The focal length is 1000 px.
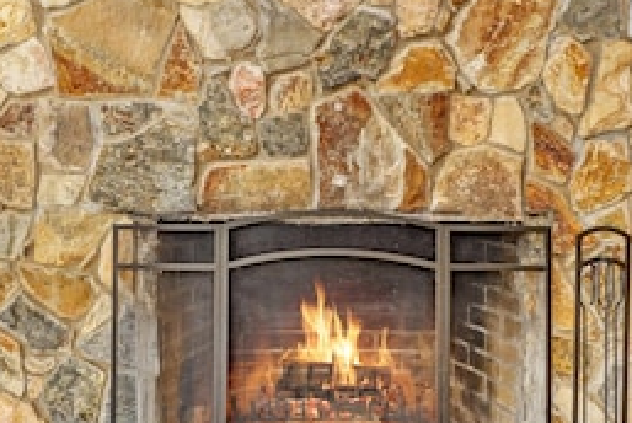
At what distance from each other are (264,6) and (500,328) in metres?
1.16

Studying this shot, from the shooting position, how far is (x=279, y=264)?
2954mm

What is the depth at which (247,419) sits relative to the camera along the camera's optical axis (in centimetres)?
297

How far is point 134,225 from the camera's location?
2729 mm

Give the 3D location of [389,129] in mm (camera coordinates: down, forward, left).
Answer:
(-225, 2730, -201)

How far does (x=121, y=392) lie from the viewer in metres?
2.83

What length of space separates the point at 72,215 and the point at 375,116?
87 cm

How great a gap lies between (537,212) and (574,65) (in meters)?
0.41

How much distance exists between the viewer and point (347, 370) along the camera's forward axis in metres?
3.03

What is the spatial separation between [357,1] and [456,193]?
0.59 m

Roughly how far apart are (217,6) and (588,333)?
1.35m

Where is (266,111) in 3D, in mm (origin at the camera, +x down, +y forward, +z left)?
(-272, 2731, 134)

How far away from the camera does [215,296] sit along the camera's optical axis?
2725 mm

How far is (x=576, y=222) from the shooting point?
2.74m

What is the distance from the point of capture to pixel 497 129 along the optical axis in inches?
107

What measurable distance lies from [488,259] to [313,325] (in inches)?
21.8

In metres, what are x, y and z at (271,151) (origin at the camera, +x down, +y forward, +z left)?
(-0.17, 2.73, 0.12)

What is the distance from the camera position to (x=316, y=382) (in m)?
3.02
